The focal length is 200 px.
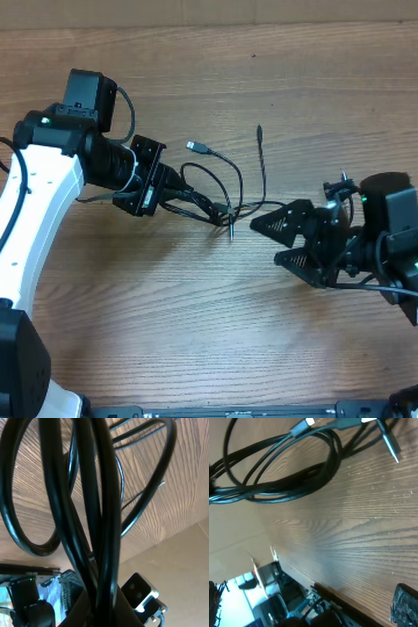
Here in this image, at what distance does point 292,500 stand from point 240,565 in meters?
0.532

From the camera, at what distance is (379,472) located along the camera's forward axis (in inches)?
9.31

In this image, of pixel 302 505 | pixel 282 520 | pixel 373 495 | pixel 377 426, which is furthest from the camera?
pixel 282 520

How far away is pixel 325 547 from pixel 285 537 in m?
0.294

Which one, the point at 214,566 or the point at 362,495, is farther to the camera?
the point at 214,566

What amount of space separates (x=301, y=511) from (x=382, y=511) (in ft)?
0.854

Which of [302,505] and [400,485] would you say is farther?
[302,505]

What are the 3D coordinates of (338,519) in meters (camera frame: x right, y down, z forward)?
(0.045, -0.005, 0.353)

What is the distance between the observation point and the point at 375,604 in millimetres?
349

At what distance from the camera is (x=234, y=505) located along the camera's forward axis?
86.9cm

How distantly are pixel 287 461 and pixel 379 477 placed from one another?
0.268 m

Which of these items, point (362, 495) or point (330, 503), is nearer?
point (362, 495)

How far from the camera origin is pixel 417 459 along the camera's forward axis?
190mm

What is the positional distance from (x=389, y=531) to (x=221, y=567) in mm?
796

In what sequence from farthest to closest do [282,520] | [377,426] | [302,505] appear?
[282,520]
[302,505]
[377,426]

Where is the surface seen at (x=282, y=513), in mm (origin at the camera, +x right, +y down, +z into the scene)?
(-102, -28, 635)

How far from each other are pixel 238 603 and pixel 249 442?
139.91 inches

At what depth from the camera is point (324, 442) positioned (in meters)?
0.306

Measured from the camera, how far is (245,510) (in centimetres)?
89.3

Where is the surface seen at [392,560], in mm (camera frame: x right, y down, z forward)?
(109, 53, 273)

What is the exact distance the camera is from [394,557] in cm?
26.7

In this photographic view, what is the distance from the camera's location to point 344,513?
0.329 meters

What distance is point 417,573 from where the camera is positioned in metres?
0.242
